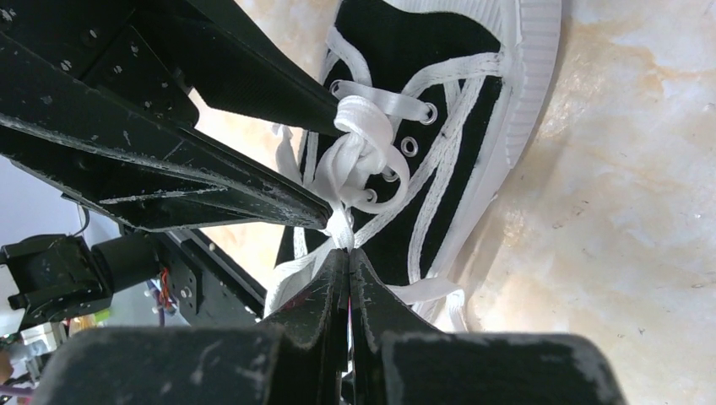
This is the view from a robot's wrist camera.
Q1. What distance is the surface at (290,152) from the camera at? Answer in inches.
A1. 7.1 in

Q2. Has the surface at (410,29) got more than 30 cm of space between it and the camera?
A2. no

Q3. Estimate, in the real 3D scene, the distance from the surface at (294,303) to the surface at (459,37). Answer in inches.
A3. 4.2 in

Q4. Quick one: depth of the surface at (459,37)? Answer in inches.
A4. 5.1 in

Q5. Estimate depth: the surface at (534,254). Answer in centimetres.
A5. 17.5 cm

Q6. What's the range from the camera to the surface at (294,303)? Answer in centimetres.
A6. 8.8 cm

